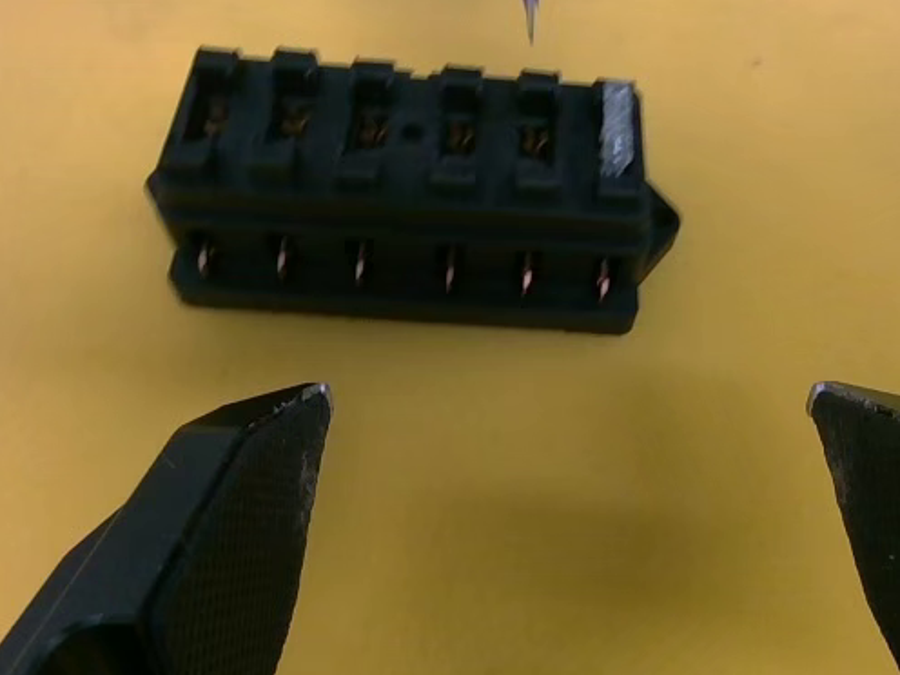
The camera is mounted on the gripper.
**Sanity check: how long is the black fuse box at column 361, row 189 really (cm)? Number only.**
10.1

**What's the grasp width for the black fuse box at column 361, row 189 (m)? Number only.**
0.047

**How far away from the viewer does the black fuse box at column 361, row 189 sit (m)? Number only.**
0.127

